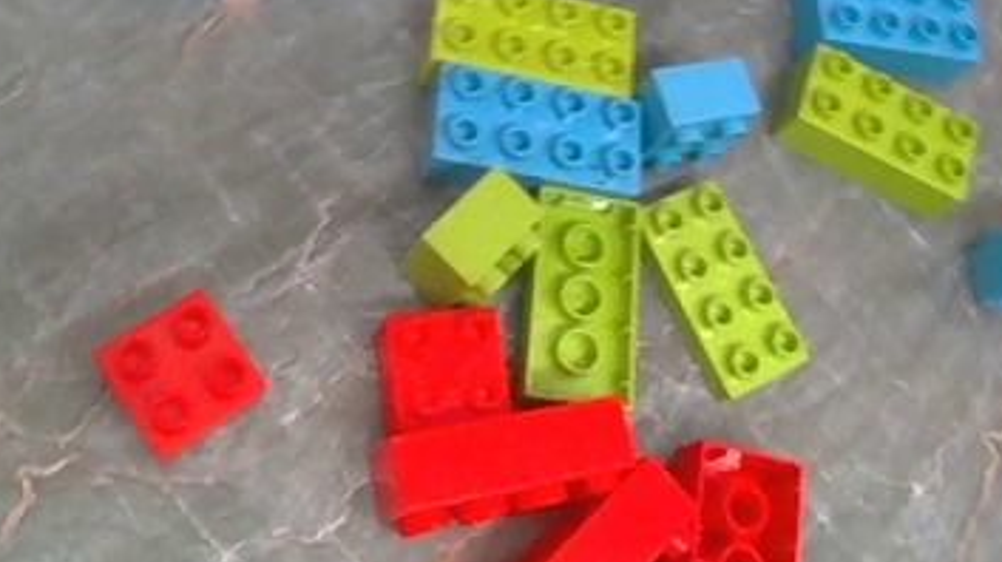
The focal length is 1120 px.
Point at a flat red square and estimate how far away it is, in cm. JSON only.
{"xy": [183, 373], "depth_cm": 28.0}
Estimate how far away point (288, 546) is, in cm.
28.9
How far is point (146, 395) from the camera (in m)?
0.28
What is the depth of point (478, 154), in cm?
32.4
